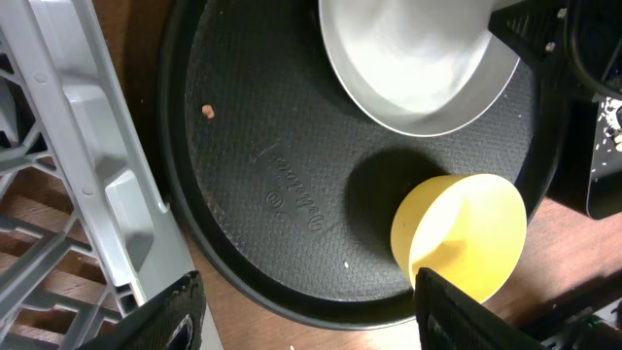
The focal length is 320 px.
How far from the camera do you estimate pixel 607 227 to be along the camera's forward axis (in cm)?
40.3

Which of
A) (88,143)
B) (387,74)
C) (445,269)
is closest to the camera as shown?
(88,143)

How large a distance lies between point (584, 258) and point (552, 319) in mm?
89

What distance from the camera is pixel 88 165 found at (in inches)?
4.37

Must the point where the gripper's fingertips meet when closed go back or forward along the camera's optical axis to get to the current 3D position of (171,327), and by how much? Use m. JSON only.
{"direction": "back", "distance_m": 0.022}

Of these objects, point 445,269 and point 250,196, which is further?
point 445,269

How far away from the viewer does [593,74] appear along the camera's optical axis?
0.618 ft

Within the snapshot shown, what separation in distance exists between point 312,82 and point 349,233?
0.128 meters

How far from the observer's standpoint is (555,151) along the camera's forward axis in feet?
1.023

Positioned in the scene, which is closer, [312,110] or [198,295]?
[198,295]

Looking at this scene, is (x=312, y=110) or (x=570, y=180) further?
(x=570, y=180)

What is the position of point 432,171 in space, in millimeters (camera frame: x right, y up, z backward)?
(110, 4, -285)

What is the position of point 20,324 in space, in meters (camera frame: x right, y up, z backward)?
(-0.186, -0.095, -0.200)

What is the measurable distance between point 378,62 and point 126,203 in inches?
7.78

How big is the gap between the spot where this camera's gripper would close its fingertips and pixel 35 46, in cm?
11.5

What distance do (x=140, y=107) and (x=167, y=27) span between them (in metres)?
0.052

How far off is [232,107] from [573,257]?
1.472 ft

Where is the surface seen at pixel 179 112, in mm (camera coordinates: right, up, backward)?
(-85, 41, -203)

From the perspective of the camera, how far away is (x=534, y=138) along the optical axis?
1.042 feet

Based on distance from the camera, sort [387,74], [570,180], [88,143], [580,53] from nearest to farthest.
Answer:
[88,143], [580,53], [387,74], [570,180]

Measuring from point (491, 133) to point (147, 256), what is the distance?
301mm

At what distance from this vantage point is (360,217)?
27.0 cm

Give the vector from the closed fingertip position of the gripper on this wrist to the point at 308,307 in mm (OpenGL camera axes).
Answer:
(-2, -77, -168)

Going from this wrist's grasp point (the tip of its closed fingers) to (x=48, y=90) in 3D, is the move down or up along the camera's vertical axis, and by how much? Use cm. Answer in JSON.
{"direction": "up", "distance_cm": 6.2}

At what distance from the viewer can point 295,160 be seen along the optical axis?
241 mm

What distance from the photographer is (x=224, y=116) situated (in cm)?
21.6

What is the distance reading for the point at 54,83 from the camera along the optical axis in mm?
103
